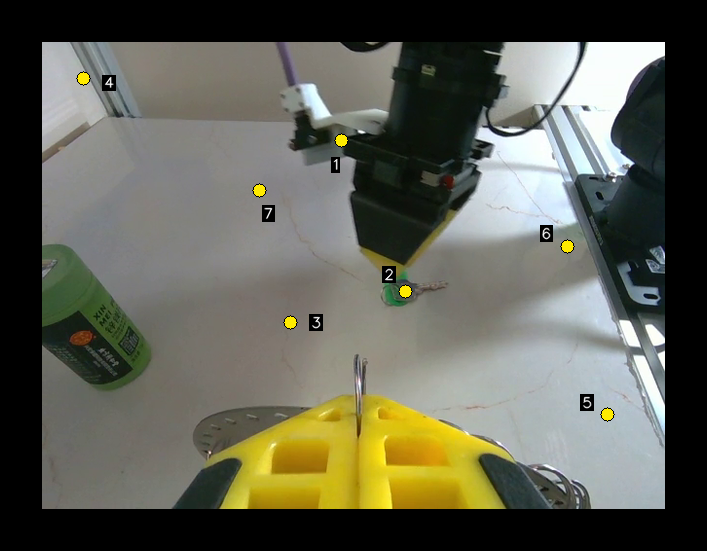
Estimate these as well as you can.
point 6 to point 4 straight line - 782mm
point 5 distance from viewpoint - 259mm
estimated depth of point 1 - 259mm
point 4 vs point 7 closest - Point 7
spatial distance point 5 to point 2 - 170mm
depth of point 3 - 327mm
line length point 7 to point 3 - 213mm
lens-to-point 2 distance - 336mm
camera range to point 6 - 375mm
